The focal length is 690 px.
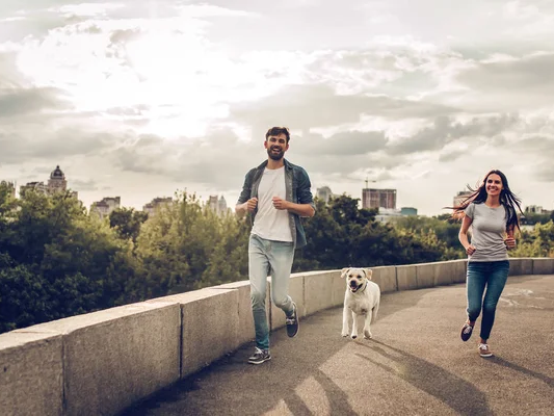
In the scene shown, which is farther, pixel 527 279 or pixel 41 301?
pixel 41 301

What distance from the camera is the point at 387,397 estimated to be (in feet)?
17.6

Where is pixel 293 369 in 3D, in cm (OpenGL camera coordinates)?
(15, -151, -643)

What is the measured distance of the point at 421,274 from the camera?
17.6 metres

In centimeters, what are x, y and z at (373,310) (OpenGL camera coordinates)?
(126, -134, -902)

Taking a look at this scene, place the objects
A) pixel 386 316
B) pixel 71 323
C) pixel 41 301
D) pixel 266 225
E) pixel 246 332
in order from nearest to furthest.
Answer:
pixel 71 323
pixel 266 225
pixel 246 332
pixel 386 316
pixel 41 301

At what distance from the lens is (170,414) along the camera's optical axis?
4.98m

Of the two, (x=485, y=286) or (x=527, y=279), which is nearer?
(x=485, y=286)

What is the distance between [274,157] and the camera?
21.8 ft

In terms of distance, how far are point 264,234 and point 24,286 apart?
48840 millimetres

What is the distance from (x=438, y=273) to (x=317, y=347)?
11.6 m

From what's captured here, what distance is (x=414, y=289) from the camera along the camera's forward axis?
54.8 ft

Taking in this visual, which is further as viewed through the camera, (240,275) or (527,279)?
(240,275)

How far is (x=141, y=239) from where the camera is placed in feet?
230

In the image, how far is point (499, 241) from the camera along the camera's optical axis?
722 cm

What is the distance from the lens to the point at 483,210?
730cm

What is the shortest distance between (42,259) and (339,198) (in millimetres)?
27431

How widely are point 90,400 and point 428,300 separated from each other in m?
9.62

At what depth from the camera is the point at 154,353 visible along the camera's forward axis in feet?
18.3

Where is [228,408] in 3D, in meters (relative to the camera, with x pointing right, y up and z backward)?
(-0.36, -1.48, -5.11)

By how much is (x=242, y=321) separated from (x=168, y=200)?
71.4m

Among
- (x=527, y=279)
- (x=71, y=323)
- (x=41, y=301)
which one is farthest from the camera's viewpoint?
(x=41, y=301)

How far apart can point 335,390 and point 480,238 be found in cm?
262
